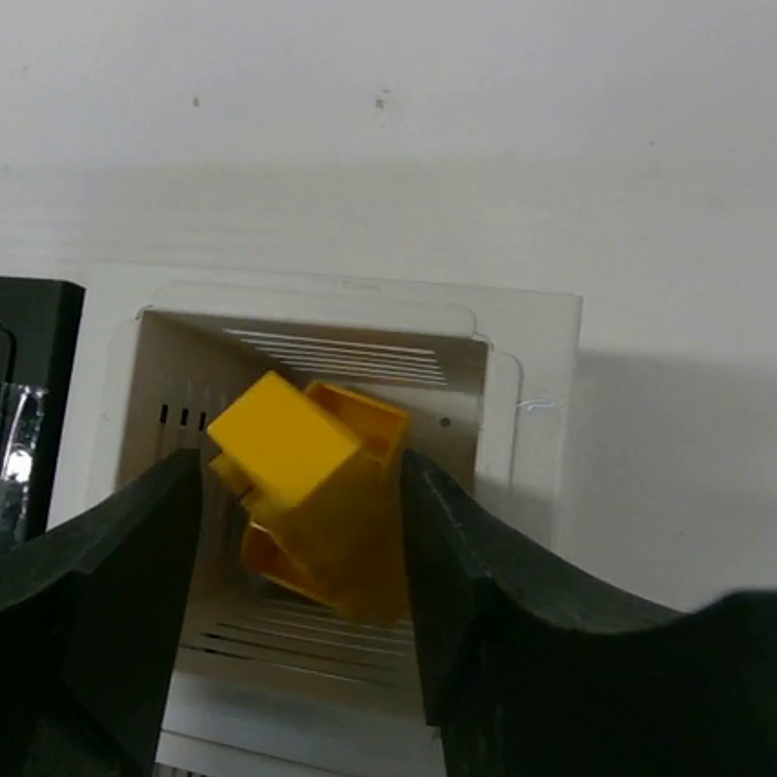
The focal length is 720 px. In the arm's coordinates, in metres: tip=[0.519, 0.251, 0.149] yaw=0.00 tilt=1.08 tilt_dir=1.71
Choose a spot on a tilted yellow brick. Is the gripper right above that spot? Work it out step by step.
Tilted yellow brick: pixel (279, 445)
Where the gripper would land: (298, 469)
Gap right in the picture ≈ -0.001 m
Gap up in the picture ≈ 0.005 m
Picture right, in the arm's axes = (cos(yaw), sin(yaw)) = (cos(0.00), sin(0.00)) = (1.000, 0.000)
Picture up, in the arm's axes = (-sin(yaw), cos(yaw)) = (0.000, 1.000)
Move = gap right × picture right + gap up × picture up = -0.001 × (1.000, 0.000) + 0.005 × (0.000, 1.000) = (-0.001, 0.005) m
Target = tip + move = (0.519, 0.251) + (-0.001, 0.005) = (0.518, 0.256) m
Length of the move = √((-0.001)² + 0.005²) = 0.005 m
Lined up (within 0.02 m)? 0.005 < 0.02, so yes
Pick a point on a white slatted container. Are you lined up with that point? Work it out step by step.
White slatted container: pixel (531, 338)
Where the gripper would land: (298, 469)
Gap right in the picture ≈ 0.048 m
Gap up in the picture ≈ 0.024 m
Picture right, in the arm's axes = (cos(yaw), sin(yaw)) = (cos(0.00), sin(0.00)) = (1.000, 0.000)
Picture up, in the arm's axes = (-sin(yaw), cos(yaw)) = (0.000, 1.000)
Move = gap right × picture right + gap up × picture up = 0.048 × (1.000, 0.000) + 0.024 × (0.000, 1.000) = (0.048, 0.024) m
Target = tip + move = (0.519, 0.251) + (0.048, 0.024) = (0.567, 0.275) m
Length of the move = √(0.048² + 0.024²) = 0.054 m
Lined up (within 0.02 m)? 0.054 ≥ 0.02, so no
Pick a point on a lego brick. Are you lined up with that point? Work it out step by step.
Lego brick: pixel (310, 475)
Where the gripper would land: (298, 469)
Gap right in the picture ≈ 0.005 m
Gap up in the picture ≈ -0.001 m
Picture right, in the arm's axes = (cos(yaw), sin(yaw)) = (cos(0.00), sin(0.00)) = (1.000, 0.000)
Picture up, in the arm's axes = (-sin(yaw), cos(yaw)) = (0.000, 1.000)
Move = gap right × picture right + gap up × picture up = 0.005 × (1.000, 0.000) + (-0.001) × (0.000, 1.000) = (0.005, -0.001) m
Target = tip + move = (0.519, 0.251) + (0.005, -0.001) = (0.524, 0.250) m
Length of the move = √(0.005² + (-0.001)²) = 0.005 m
Lined up (within 0.02 m)? 0.005 < 0.02, so yes
